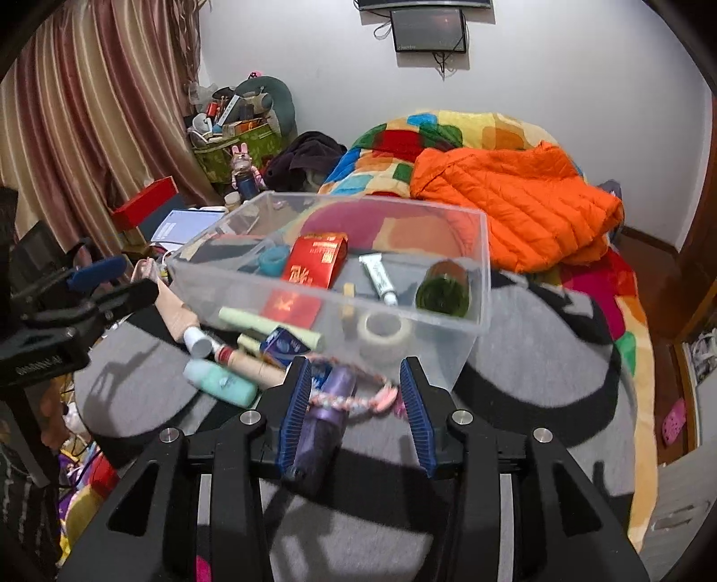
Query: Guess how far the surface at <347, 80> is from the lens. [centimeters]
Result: 133.4 cm
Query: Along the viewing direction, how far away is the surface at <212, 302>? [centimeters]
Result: 22.2 cm
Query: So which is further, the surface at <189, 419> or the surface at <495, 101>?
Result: The surface at <495, 101>
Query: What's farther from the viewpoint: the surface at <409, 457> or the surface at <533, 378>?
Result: The surface at <533, 378>
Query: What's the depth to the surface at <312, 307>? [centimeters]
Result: 16.7 cm
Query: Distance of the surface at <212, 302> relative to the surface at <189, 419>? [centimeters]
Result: 10.2 cm
